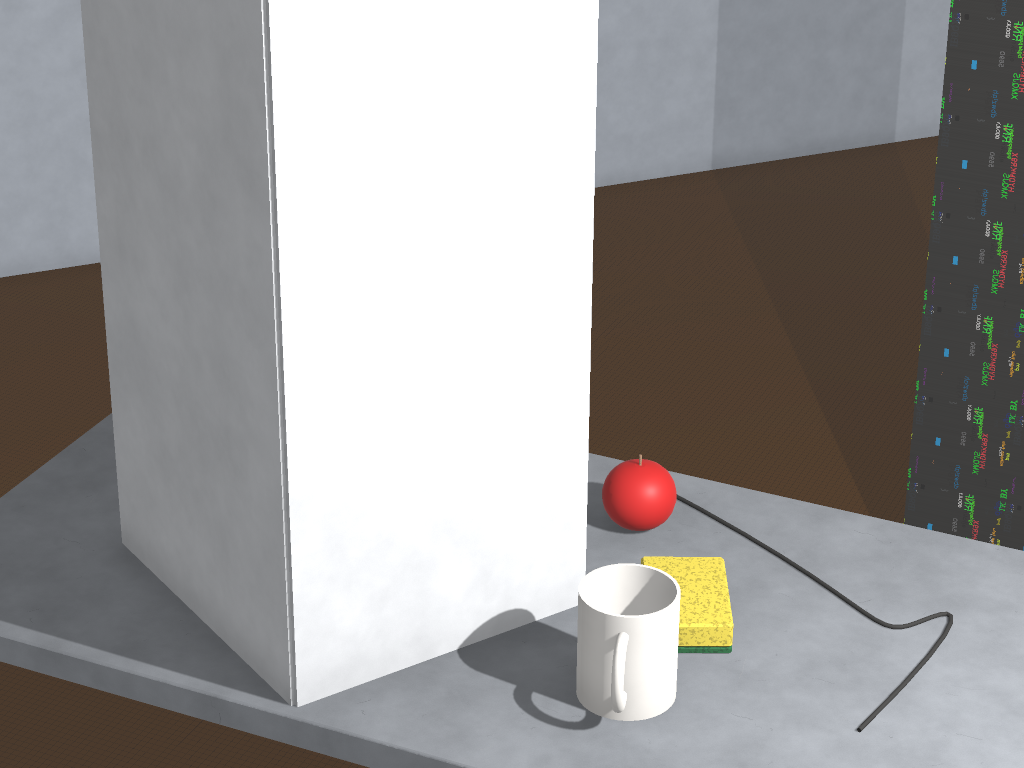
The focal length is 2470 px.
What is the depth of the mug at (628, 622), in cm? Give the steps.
Physical size ~ 13.0 cm
Opposite edges: (626, 720), (630, 563)
Size in pixels = sqrt((630 - 626)**2 + (720 - 563)**2) = 157 px
Distance = focal length * physical size / size in pixels = 2470 * 13.0 / 157 = 204.5 cm
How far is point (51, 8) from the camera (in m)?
4.60
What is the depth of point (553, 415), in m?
2.08
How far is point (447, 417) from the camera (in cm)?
201.1
